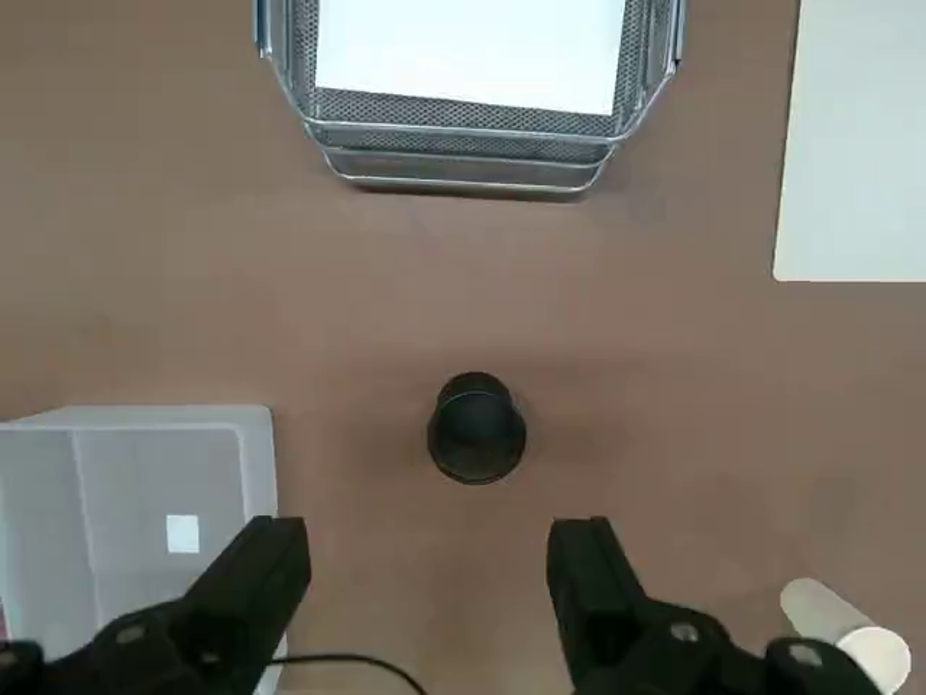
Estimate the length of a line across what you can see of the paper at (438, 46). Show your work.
Physical size ≈ 20.9 cm
Edges: (319, 38), (616, 58)
Size in the image = √((616 − 319)² + (58 − 38)²) = 298 px
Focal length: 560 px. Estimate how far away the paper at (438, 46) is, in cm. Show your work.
Depth = focal length × physical size ÷ size in the image = 560 × 20.9 ÷ 298 = 39.3 cm
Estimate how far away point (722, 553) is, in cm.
63.5
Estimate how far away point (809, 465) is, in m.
0.617
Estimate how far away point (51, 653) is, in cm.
58.1
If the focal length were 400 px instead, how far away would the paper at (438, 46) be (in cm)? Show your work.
Depth = focal length × physical size ÷ size in the image = 400 × 20.9 ÷ 298 = 28.1 cm
